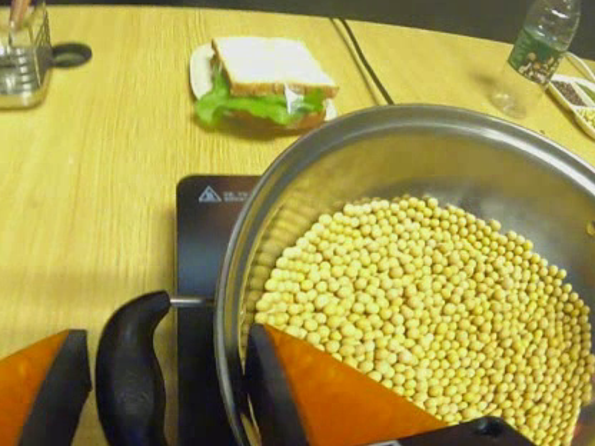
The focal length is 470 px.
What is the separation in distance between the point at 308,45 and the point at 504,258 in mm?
416

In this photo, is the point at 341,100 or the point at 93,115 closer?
the point at 93,115

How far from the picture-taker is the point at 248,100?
0.388 meters

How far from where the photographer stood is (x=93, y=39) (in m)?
0.461

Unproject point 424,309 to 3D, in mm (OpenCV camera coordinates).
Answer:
(72, 55, 243)

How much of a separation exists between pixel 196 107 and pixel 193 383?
0.910 ft

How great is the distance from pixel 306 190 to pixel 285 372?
0.122 meters

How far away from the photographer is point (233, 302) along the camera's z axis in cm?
15.7

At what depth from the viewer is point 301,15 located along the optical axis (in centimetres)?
66.6

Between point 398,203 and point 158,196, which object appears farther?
point 158,196

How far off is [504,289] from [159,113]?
1.100 feet

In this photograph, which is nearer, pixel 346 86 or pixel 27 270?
pixel 27 270

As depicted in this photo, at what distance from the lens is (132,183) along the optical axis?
1.113 ft

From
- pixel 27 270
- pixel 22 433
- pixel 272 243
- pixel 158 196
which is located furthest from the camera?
pixel 158 196

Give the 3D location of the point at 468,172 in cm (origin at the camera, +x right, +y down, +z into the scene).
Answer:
(11.2, -3.2, 28.2)

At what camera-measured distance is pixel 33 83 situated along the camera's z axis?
350 mm

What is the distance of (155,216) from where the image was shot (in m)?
0.326

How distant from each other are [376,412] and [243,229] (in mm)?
96

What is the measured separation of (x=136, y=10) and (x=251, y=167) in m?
0.352

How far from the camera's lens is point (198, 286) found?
247mm

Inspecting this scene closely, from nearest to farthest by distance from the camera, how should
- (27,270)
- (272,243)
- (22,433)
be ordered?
(22,433), (272,243), (27,270)

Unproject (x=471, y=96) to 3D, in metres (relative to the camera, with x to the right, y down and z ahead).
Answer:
(0.248, -0.178, 0.577)

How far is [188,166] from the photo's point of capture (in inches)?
14.43
